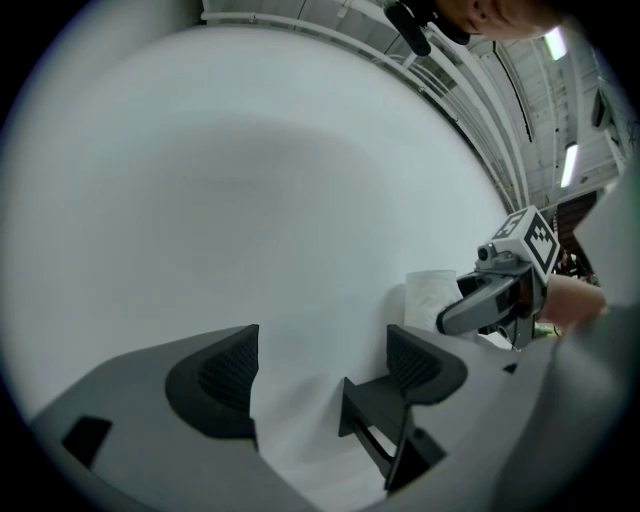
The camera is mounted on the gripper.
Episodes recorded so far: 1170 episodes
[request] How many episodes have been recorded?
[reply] 1170 episodes
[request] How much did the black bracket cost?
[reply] Can't tell from the photo.
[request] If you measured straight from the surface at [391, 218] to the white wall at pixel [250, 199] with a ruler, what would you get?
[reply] 17.9 cm.
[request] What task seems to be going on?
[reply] Someone seems to be using hand-held grippers to put a white roll on a black holder.
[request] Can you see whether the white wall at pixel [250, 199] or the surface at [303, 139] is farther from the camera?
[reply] The surface at [303, 139].
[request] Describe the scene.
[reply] A fisheye view shows gripper jaws with dark ridged pads in front of a smooth white surface, with a black bracket between them. On the right, another gripper with a black-and-white marker cube is next to a white roll-like object. Part of a person's face, bright ceiling lights and pale beams are visible toward the top.
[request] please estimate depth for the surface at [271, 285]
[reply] 12.5 cm.
